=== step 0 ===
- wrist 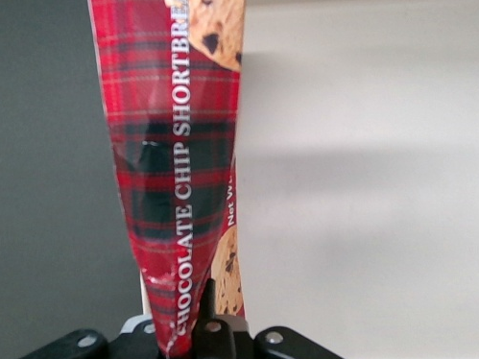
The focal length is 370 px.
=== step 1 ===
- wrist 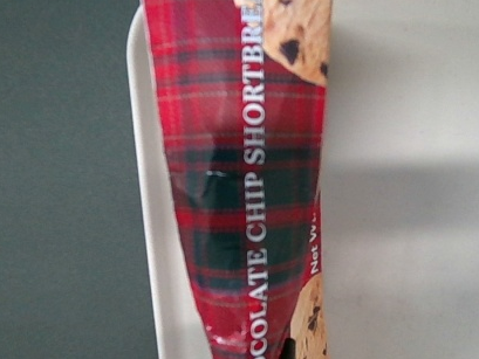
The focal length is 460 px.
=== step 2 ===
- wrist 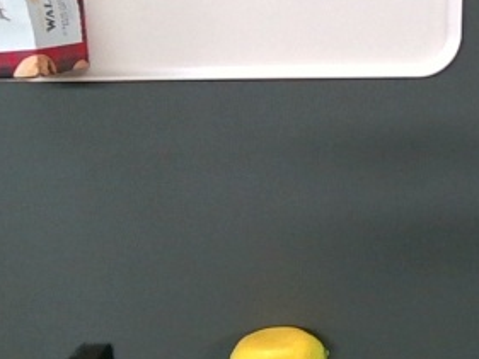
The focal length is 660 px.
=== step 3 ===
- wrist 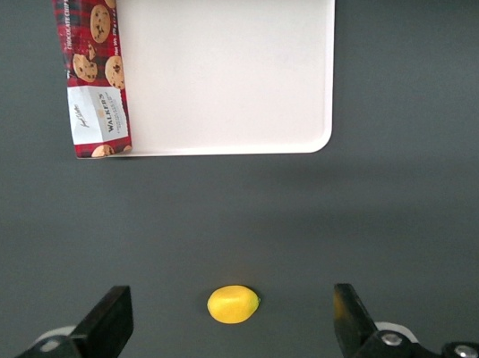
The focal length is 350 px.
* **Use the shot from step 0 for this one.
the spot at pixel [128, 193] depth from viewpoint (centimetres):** 9.4
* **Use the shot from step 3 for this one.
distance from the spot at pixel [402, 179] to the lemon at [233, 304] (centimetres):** 33.3
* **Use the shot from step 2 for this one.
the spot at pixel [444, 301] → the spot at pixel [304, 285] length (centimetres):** 12.7
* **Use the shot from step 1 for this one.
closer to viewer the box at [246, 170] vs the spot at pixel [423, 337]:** box at [246, 170]
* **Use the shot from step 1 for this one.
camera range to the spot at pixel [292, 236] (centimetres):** 9.6
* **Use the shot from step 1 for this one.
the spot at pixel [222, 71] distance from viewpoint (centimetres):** 8.8
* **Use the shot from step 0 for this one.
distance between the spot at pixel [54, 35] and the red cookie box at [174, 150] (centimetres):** 21.4
